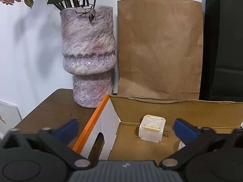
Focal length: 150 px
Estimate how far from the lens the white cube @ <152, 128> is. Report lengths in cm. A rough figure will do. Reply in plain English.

From the lens, the white cube @ <152, 128> is about 25 centimetres away.

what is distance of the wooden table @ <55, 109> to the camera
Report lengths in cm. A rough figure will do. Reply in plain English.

The wooden table @ <55, 109> appears at a camera distance of 36 centimetres.

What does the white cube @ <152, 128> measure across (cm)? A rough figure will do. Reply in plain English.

From the image, the width of the white cube @ <152, 128> is estimated at 4 centimetres.

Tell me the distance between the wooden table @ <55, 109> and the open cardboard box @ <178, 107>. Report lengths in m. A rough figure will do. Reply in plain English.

The distance separating the wooden table @ <55, 109> and the open cardboard box @ <178, 107> is roughly 0.30 metres.

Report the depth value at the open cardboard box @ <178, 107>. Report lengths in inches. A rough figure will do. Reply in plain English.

The camera sees the open cardboard box @ <178, 107> at a depth of 11 inches.

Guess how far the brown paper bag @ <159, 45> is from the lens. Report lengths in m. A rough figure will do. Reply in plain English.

Along the camera's viewing axis, the brown paper bag @ <159, 45> is 0.32 metres out.

